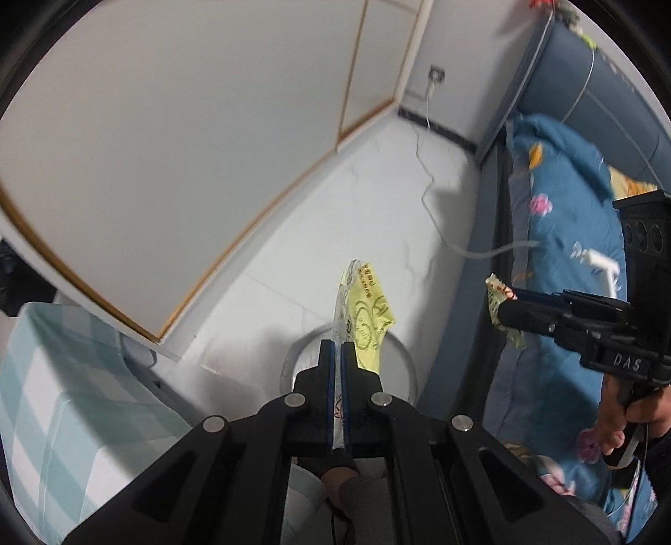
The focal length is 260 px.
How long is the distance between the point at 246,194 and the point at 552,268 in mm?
581

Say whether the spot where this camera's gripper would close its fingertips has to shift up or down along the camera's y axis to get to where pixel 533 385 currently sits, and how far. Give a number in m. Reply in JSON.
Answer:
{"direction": "down", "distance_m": 0.081}

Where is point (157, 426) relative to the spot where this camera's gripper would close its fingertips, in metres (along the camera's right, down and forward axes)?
(-0.225, 0.144, 0.102)

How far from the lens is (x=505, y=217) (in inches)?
20.75

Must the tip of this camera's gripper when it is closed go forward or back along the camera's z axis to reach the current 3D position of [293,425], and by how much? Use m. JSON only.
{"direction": "back", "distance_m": 0.064}

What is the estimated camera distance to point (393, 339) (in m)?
0.403

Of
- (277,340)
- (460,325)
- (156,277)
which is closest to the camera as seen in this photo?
(156,277)

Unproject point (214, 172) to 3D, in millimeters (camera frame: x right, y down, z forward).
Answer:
(-203, -191, 371)

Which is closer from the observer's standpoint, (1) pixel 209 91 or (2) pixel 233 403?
(1) pixel 209 91

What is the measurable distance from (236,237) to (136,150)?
352mm

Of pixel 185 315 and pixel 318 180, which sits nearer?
pixel 185 315

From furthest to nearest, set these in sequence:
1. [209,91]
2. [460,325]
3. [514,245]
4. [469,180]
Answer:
[469,180] > [460,325] > [514,245] > [209,91]

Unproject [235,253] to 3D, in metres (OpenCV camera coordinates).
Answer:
(-0.235, -0.075, 0.576)

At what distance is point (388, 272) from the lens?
0.735 meters

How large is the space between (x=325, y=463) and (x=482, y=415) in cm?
31.1

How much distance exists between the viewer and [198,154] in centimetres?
31.3

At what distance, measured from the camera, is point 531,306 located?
12.2cm

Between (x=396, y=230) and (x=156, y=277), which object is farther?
(x=396, y=230)

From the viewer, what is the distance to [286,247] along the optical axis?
726 millimetres

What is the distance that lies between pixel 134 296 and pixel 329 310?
1.508 feet

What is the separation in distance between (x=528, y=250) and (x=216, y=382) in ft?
2.330

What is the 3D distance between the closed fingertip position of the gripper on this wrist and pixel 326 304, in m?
0.539

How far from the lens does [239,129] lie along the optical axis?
360 millimetres

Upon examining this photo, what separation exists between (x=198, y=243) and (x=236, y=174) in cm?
14.9

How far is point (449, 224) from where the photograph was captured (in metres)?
0.869

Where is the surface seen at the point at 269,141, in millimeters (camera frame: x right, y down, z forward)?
(-133, -295, 457)

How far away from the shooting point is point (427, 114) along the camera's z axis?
1.129 metres
